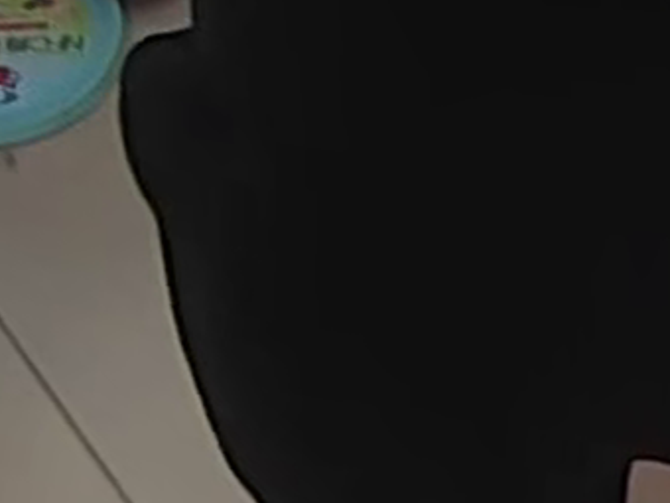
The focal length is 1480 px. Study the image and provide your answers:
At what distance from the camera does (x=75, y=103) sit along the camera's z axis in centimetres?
84.0

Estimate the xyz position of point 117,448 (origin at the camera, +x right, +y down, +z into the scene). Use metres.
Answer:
(-0.107, 0.098, 0.748)

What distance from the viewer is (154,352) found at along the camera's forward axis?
30.73 inches

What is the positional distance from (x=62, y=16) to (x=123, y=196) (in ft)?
0.389

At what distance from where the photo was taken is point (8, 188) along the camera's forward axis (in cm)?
81.6

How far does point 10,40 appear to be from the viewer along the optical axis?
860 mm

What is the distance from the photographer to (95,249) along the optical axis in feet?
2.626

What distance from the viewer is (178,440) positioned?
76.0 centimetres

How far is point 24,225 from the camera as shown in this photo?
31.67 inches

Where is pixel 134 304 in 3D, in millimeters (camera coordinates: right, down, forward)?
(-105, 28, 798)

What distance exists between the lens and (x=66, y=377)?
0.762 metres

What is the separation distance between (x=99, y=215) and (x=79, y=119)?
0.067 metres

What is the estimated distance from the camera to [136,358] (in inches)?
30.34

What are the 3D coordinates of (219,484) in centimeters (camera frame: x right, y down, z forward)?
(-5.9, 11.9, 76.8)
